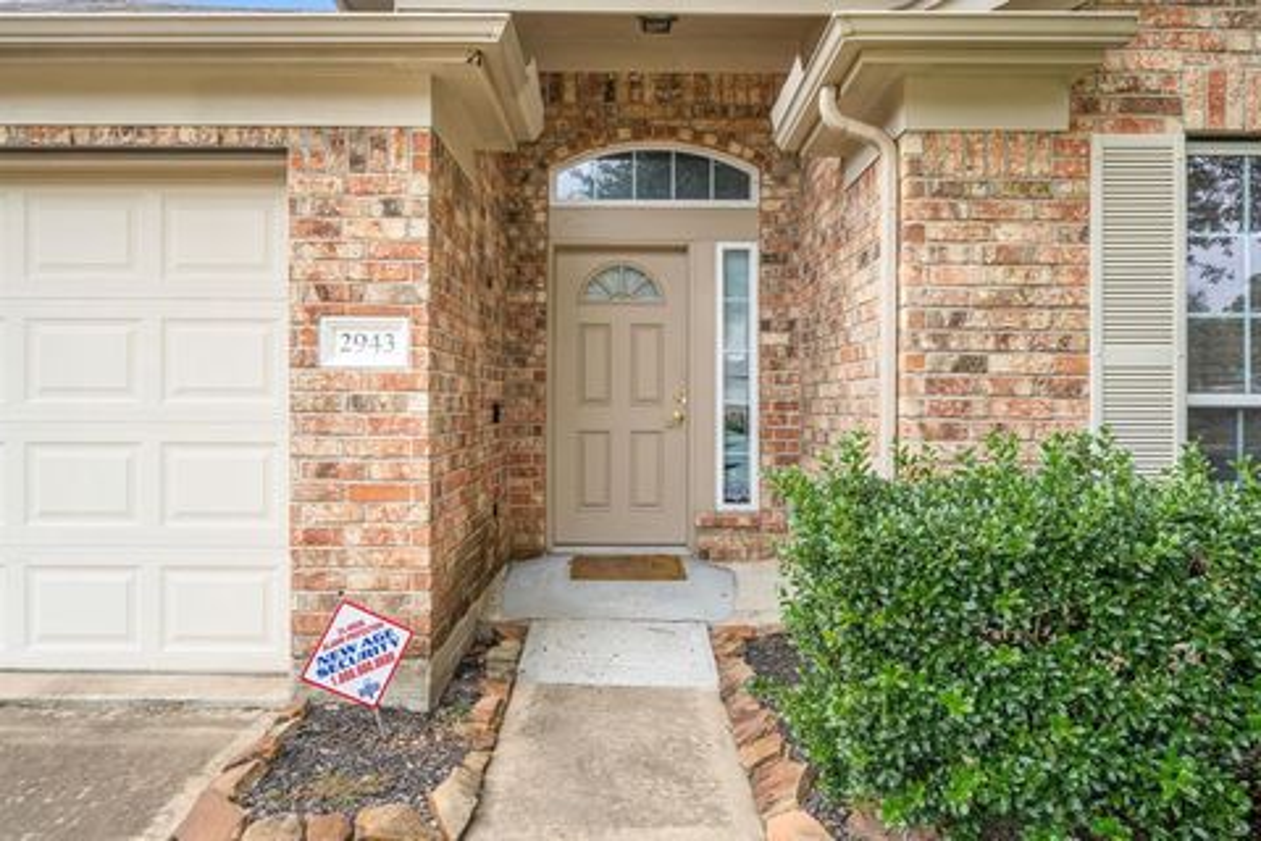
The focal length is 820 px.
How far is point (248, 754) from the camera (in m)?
2.681
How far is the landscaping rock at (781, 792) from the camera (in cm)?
256.2
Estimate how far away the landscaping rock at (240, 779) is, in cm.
251.4
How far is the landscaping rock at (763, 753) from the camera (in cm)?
279.5
